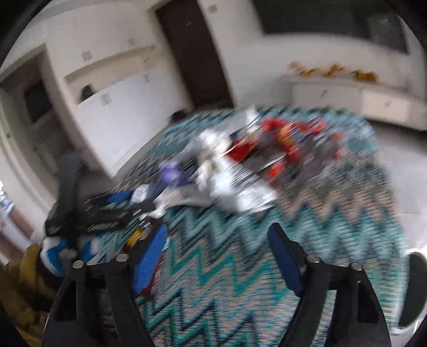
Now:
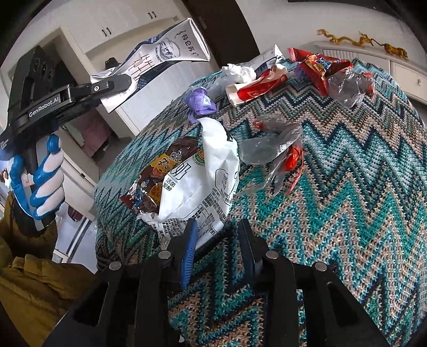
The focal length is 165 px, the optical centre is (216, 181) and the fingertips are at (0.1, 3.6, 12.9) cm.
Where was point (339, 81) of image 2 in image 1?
[308, 146]
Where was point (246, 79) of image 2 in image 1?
[220, 149]
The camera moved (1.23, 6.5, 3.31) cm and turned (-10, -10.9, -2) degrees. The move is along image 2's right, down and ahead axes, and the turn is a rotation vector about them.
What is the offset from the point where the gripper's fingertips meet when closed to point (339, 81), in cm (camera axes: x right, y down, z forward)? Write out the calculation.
Same point in image 1: (308, 146)
Lens distortion: too large to triangulate
Depth by eye ≈ 16.3 cm
Right of the camera ≈ 18.8 cm
Down from the camera ≈ -15.3 cm
From the fingertips = (right, down, depth) − fingertips = (18.8, -15.3, 16.3) − (0.1, 3.6, 12.9) = (18.7, -18.9, 3.4) cm
Is that point where the fingertips would close? no
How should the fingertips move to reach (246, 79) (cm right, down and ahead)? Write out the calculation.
Same point in image 1: (220, 149)
Lens distortion: too large to triangulate
Depth by eye ≈ 22.6 cm
Right of the camera ≈ 4.8 cm
Down from the camera ≈ -16.4 cm
From the fingertips = (right, down, depth) − fingertips = (4.8, -16.4, 22.6) − (0.1, 3.6, 12.9) = (4.7, -20.0, 9.7) cm
Is that point where the fingertips would close? no
